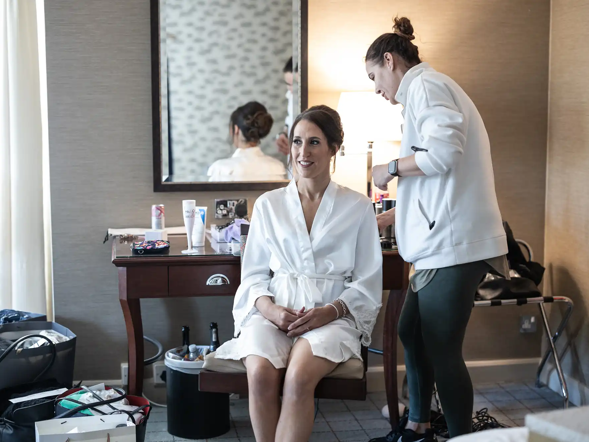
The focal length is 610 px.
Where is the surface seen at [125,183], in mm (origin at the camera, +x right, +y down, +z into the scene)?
(-753, -167, 2723)

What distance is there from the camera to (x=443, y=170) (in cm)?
177

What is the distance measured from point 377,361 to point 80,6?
2.09 m

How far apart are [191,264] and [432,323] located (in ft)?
3.08

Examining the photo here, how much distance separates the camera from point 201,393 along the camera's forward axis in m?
2.42

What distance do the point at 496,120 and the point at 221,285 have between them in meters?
1.57

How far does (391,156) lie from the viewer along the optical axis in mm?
2936

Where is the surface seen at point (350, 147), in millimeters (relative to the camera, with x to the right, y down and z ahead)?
(261, -339, 2821)

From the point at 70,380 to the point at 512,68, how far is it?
2.41 meters

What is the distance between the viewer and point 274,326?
1958 millimetres

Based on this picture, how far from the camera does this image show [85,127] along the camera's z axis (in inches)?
105

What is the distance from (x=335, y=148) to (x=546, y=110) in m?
1.37

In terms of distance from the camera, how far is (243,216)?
2804mm

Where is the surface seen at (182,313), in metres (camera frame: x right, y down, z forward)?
(-0.51, 0.42, 2.82)

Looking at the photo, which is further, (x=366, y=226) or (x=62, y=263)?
(x=62, y=263)

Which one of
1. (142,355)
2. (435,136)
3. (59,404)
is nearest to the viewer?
(435,136)

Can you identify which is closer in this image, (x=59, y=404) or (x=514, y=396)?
(x=59, y=404)

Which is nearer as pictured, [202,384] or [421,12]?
[202,384]

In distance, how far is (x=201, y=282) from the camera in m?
2.34

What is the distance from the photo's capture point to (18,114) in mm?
2617

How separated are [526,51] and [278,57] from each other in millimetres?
1207

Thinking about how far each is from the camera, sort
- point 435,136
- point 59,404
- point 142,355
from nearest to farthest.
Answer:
point 435,136, point 59,404, point 142,355

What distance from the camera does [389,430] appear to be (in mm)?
2521
